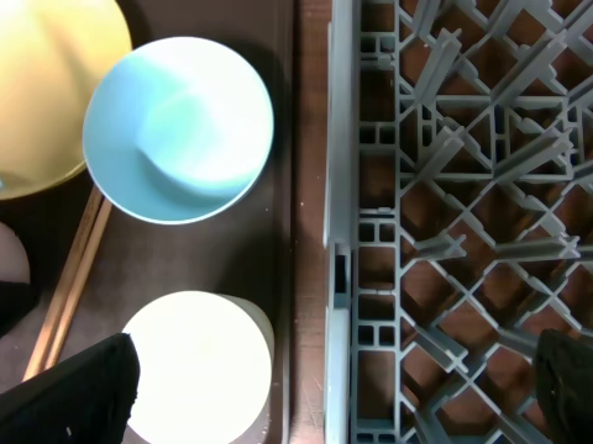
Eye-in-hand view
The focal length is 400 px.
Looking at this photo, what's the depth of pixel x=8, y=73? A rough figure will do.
32 cm

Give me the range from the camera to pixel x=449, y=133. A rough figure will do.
19 cm

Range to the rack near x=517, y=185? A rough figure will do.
26 cm

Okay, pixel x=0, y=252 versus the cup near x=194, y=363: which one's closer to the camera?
the cup near x=194, y=363

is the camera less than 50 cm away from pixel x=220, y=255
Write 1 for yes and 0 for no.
1

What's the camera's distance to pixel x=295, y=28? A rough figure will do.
30 cm

